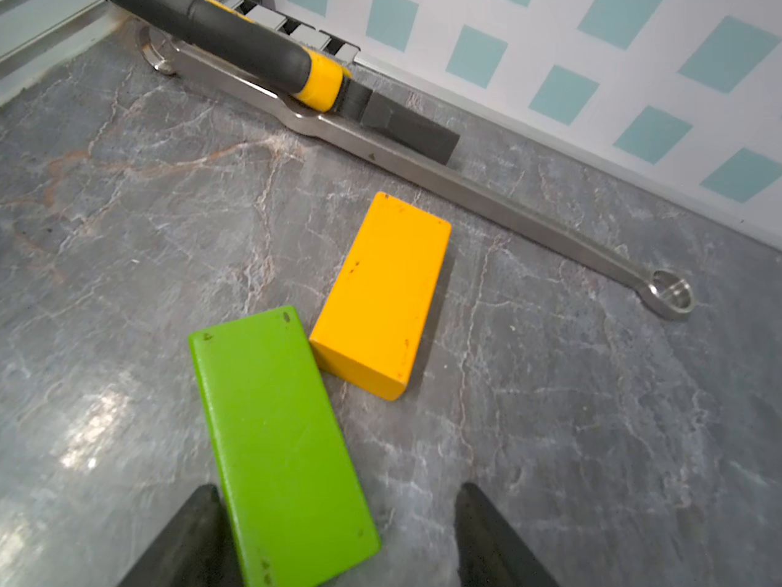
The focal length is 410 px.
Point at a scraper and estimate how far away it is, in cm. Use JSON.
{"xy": [205, 21], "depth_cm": 14.9}
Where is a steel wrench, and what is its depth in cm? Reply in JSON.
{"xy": [493, 207], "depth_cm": 16.4}
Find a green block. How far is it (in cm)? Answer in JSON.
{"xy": [280, 456], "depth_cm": 9.6}
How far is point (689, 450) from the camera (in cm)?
13.4
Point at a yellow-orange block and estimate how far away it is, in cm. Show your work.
Position in the image: (382, 294)
Edge pixels: (348, 382), (425, 211)
Size in pixels = √((425 − 348)² + (382 − 211)²) = 188 px
Actual size ≈ 6.2 cm
Depth = focal length × actual size ÷ size in pixels = 410 × 6.2 ÷ 188 = 13.5 cm
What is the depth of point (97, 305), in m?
0.122
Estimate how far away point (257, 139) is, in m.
0.170
